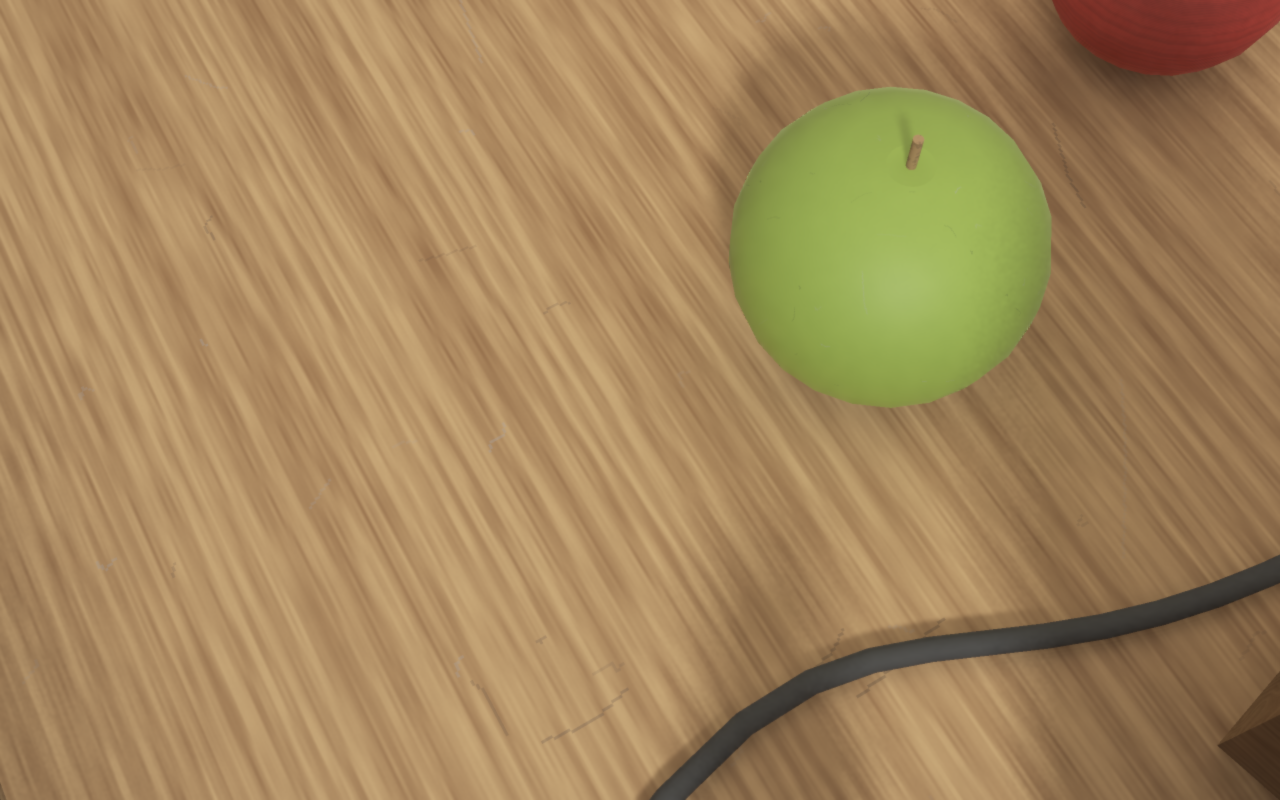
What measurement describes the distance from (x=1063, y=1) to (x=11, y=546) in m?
0.325

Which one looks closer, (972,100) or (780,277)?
(780,277)

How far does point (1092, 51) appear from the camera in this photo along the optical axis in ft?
1.293

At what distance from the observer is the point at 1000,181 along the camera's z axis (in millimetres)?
312

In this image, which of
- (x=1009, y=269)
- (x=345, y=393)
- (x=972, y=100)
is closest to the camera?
(x=1009, y=269)

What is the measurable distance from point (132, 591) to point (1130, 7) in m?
0.307

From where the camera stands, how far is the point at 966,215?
0.305 meters

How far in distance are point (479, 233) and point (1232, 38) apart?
0.708 feet

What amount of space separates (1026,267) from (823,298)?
0.048 meters

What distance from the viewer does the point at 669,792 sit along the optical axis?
0.318 m

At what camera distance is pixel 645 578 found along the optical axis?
13.62 inches

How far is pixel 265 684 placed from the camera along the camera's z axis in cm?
33.7

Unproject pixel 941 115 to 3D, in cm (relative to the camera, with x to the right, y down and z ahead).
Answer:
(7.1, -6.7, 31.8)

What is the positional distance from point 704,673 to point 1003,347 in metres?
0.108

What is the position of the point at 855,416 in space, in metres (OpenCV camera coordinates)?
(0.058, 0.004, 0.364)

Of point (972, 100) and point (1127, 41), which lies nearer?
point (1127, 41)

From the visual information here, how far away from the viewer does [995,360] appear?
0.328 m

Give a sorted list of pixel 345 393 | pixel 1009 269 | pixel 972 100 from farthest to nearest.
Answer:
pixel 972 100 → pixel 345 393 → pixel 1009 269

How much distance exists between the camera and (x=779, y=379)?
369 millimetres

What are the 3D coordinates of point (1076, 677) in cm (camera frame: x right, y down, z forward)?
(10.8, 6.8, 33.3)

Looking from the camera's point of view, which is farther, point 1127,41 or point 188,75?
point 188,75

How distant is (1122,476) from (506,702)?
0.170 m

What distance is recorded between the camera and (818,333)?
12.46 inches
